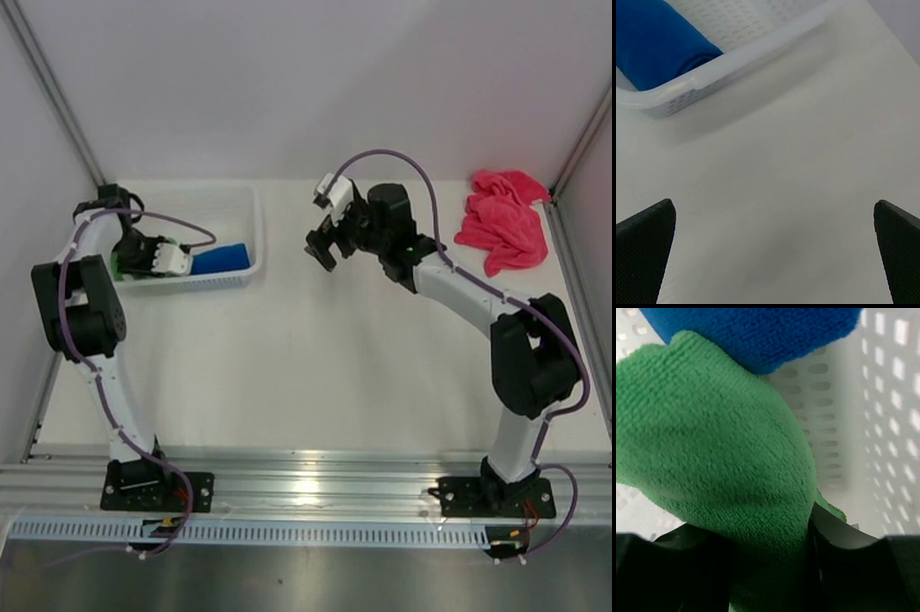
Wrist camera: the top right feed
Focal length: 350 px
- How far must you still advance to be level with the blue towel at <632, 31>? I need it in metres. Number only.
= 0.215
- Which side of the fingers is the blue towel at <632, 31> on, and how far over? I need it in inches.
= 5.2 to the left
